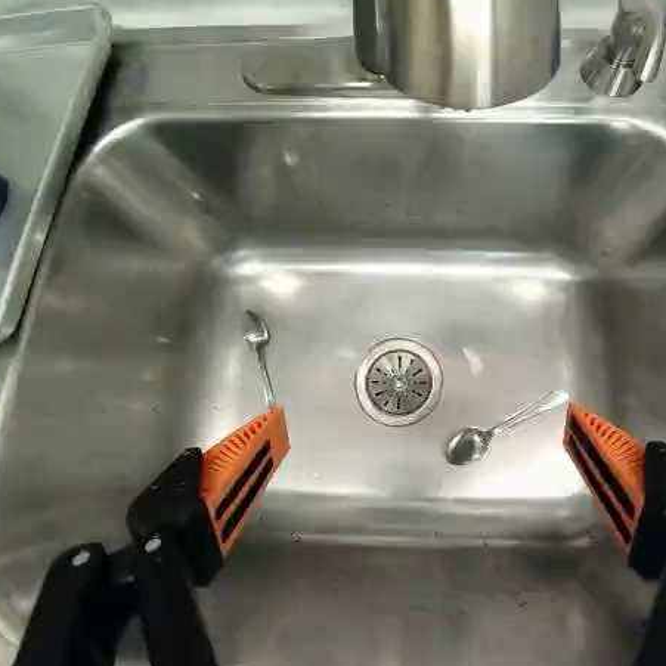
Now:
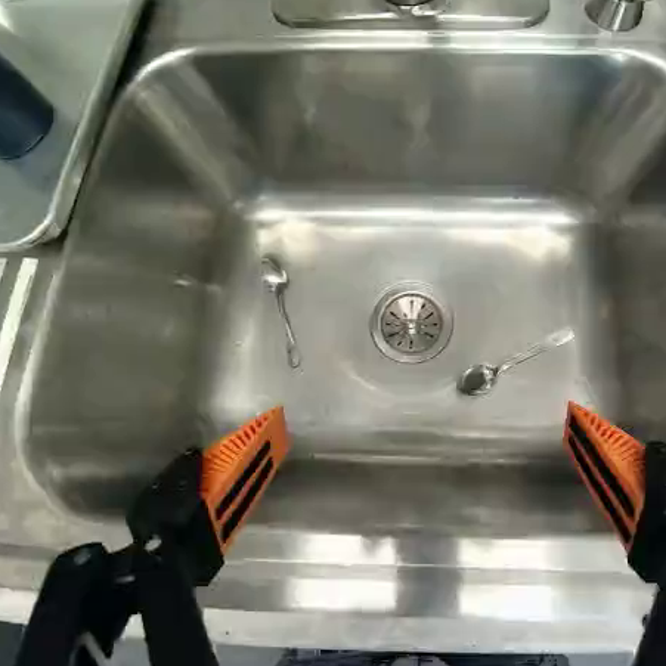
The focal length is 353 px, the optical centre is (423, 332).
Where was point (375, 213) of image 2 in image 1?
[362, 265]
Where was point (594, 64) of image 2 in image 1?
[590, 132]
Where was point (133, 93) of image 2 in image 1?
[92, 165]
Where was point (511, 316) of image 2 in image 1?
[503, 376]
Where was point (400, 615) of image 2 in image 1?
out of view
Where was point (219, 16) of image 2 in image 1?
[186, 78]
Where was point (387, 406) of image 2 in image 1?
[372, 474]
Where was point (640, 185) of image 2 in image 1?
[638, 251]
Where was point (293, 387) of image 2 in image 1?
hidden
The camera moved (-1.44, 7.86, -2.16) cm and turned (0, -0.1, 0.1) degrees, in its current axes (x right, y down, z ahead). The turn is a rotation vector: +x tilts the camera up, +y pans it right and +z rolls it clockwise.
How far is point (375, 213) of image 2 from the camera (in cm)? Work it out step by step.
Same point in image 1: (362, 265)
Lens distortion: small
Corrected for the turn = (362, 265) rotated by (0, 0.1, -0.1) degrees = (363, 265)
Disparity in y = 265 - 213 = 52 px
Pixels from centre = 265 - 332 = -67 px
Depth = (focal length * move down - pixels from centre * move ahead) / disparity = (353 * 7.86 - (-67) * (-2.16)) / 52 = (2774.58 - 144.72) / 52 = 2629.86 / 52 = 50.6 cm
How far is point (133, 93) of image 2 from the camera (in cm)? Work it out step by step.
Same point in image 1: (92, 165)
Lens distortion: too large to triangulate
Estimated depth: about 31.8 cm
